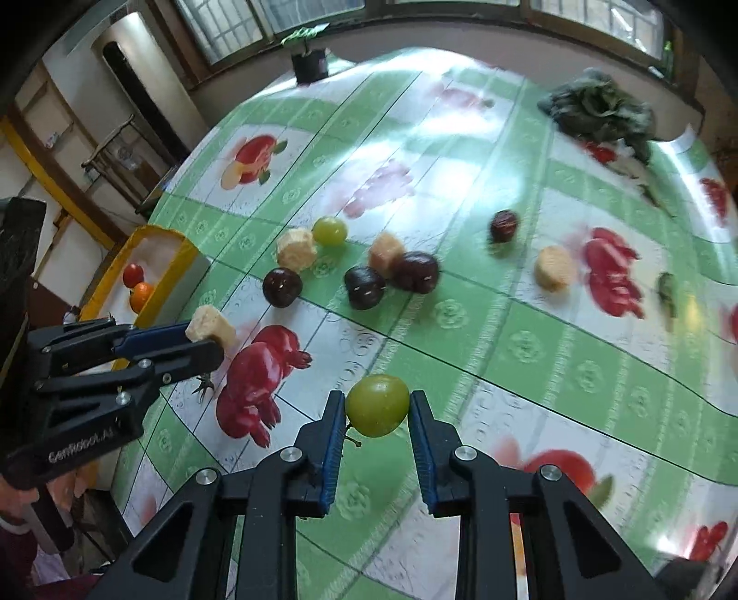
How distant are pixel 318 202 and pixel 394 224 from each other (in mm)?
85

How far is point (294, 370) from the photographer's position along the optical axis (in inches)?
7.22

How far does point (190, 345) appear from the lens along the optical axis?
12.6cm

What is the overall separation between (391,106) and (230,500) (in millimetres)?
406

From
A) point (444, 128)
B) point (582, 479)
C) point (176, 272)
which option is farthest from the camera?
point (444, 128)

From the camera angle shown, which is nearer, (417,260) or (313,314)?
(417,260)

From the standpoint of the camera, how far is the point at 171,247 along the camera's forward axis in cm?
26.8

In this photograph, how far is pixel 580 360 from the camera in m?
0.143

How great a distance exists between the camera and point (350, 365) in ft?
0.580

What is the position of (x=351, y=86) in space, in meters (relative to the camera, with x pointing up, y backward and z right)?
(0.337, -0.290, -0.028)

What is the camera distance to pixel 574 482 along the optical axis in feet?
0.378

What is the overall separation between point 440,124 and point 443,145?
0.170 feet

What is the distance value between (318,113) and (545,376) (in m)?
0.381

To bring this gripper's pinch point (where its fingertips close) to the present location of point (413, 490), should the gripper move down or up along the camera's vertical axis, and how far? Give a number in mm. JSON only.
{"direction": "down", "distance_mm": 54}

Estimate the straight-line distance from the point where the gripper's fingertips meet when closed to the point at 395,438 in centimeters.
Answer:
3.7

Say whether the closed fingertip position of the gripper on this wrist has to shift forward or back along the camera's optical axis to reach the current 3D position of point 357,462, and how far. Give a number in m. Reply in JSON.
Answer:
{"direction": "forward", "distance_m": 0.022}

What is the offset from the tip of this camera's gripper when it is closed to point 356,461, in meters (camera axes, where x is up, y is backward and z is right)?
(-0.041, -0.022, -0.010)

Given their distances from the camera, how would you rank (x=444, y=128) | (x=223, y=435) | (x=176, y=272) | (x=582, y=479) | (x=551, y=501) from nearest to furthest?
(x=551, y=501)
(x=582, y=479)
(x=223, y=435)
(x=176, y=272)
(x=444, y=128)

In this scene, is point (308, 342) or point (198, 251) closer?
point (308, 342)

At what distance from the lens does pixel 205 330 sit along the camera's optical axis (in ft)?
0.457

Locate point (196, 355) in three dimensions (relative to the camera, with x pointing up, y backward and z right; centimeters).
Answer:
(-1.4, -12.8, -9.2)

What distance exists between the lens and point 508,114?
0.265 metres

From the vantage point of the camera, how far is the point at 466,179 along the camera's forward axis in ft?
0.736

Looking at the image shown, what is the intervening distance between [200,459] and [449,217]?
0.270 meters

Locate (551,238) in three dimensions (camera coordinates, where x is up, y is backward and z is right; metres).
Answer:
(0.070, -0.182, 0.141)

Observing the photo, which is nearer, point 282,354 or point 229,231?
point 282,354

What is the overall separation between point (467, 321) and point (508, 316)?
0.028m
